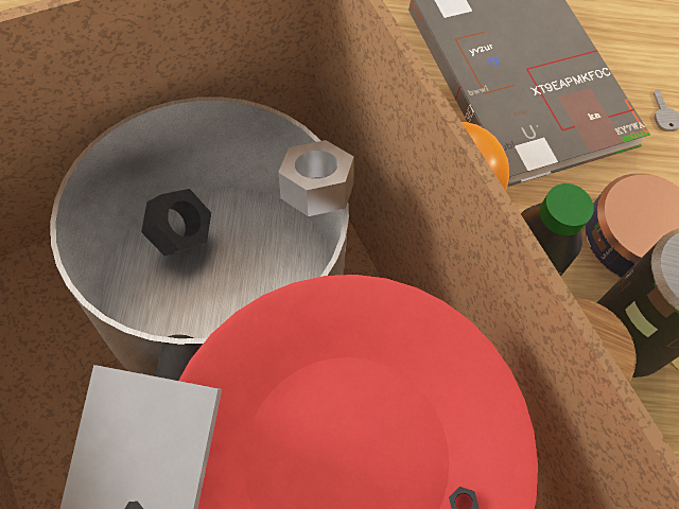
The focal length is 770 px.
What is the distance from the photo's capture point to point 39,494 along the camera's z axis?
1.644 feet

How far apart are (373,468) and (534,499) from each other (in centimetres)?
7.7

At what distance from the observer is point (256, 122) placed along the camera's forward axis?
0.500 metres

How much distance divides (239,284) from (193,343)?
4.87 inches

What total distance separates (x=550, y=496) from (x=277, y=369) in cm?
18.3

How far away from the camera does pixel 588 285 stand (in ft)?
1.974

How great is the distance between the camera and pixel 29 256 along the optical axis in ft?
1.877

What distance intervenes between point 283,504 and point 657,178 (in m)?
0.408

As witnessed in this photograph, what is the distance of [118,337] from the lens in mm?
426

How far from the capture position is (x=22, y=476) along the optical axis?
19.88 inches

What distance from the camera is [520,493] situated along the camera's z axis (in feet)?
1.198

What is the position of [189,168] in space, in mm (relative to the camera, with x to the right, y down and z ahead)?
(-105, -60, 541)

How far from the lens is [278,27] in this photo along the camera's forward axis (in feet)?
1.608

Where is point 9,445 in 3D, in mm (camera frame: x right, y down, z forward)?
(-217, 126, 513)

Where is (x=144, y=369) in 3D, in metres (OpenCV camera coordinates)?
(-0.115, 0.068, 0.459)

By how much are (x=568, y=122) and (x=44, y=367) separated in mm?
452

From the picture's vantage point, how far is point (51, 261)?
22.50 inches
